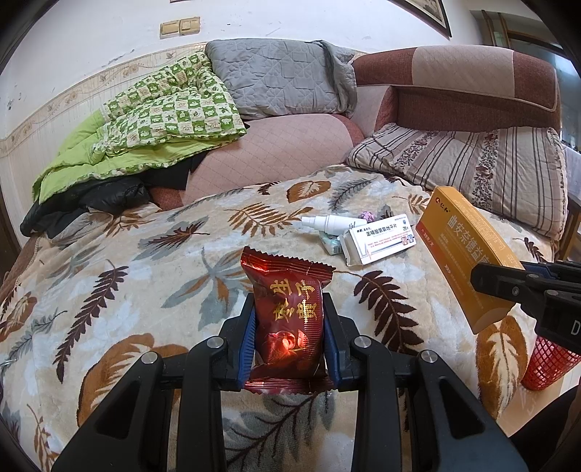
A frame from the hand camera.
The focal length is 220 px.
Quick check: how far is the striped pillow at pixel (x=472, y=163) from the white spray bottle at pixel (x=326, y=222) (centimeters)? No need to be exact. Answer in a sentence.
The vector from the striped pillow at pixel (x=472, y=163) to the white spray bottle at pixel (x=326, y=222) has a length of 51 cm.
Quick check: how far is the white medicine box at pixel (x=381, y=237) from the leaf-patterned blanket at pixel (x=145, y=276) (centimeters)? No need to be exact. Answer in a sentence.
The vector from the white medicine box at pixel (x=381, y=237) to the leaf-patterned blanket at pixel (x=145, y=276) has a length of 35 cm.
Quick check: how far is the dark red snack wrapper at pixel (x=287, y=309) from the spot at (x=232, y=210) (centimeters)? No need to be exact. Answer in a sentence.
The vector from the dark red snack wrapper at pixel (x=287, y=309) to the spot at (x=232, y=210) has a length of 41 cm.
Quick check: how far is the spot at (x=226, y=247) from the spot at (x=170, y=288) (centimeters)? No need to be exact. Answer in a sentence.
The vector from the spot at (x=226, y=247) to the spot at (x=170, y=288) has a length of 11 cm.
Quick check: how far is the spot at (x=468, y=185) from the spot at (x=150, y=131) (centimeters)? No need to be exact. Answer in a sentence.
The vector from the spot at (x=468, y=185) to the spot at (x=150, y=131) has a length of 85 cm.
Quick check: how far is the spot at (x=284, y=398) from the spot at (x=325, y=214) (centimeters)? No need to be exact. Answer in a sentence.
The vector from the spot at (x=284, y=398) to the spot at (x=325, y=214) has a length of 33 cm.
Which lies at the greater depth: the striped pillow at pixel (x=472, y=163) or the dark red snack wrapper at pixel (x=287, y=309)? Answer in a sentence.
Looking at the striped pillow at pixel (x=472, y=163) and the dark red snack wrapper at pixel (x=287, y=309), the one further back is the striped pillow.
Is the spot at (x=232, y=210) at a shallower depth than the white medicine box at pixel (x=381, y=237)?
No.
